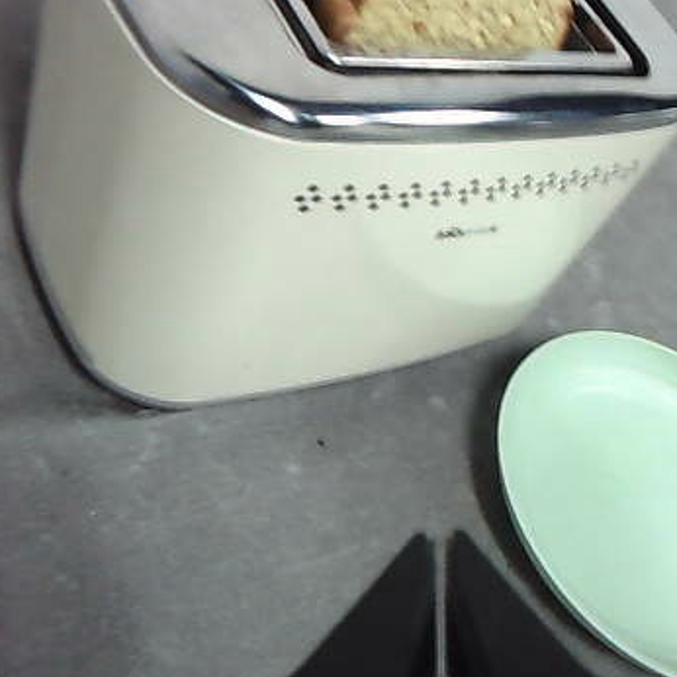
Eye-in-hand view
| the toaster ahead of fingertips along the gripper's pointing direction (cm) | 17.9 |
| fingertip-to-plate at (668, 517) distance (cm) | 38.1 |
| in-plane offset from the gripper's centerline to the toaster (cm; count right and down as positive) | (-5.9, -1.1) |
